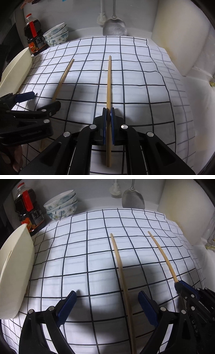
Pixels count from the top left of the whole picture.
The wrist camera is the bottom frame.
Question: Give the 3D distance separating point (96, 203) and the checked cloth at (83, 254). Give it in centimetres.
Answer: 27.4

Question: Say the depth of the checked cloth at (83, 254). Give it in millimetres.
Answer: 151

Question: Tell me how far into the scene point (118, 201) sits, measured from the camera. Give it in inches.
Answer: 10.6

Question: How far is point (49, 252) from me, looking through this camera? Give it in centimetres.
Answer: 15.5

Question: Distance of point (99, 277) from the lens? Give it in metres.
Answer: 0.129

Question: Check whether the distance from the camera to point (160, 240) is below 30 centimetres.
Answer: yes

